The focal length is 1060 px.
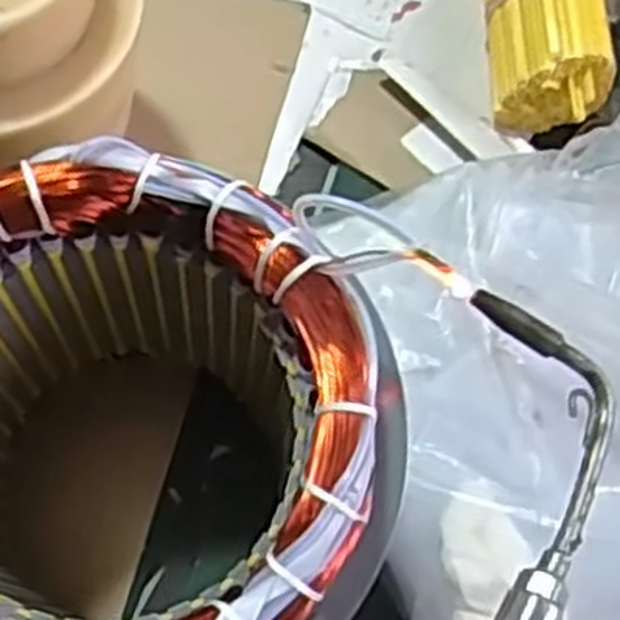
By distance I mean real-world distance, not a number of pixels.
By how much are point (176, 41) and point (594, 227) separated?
196 millimetres

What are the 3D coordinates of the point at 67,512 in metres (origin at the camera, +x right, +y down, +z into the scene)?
(-0.091, 0.076, 0.391)

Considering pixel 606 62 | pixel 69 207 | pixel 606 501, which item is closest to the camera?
pixel 69 207

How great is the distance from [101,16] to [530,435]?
20.9 centimetres

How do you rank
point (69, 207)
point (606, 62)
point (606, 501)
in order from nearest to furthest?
point (69, 207) → point (606, 501) → point (606, 62)

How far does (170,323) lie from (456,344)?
10.9cm

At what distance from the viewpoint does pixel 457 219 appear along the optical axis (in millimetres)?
409

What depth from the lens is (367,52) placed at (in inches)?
18.35

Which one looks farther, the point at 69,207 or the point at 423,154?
the point at 423,154

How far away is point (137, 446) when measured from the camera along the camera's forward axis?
40.3 centimetres

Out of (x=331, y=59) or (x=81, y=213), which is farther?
(x=331, y=59)

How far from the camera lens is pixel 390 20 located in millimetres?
471

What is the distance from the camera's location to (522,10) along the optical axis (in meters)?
0.439

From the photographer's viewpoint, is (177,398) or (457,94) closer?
(177,398)

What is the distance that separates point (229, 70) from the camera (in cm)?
46.4

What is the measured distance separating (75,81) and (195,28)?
5.20 inches

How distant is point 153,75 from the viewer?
461 millimetres

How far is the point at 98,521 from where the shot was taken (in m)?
0.394

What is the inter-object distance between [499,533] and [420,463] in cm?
3.7

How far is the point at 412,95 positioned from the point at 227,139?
0.080 m

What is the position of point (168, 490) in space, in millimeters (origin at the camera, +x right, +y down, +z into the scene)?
(-55, 70, 404)

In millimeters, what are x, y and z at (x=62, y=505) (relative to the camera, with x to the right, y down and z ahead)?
(-93, 74, 391)

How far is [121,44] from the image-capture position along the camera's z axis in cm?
35.5
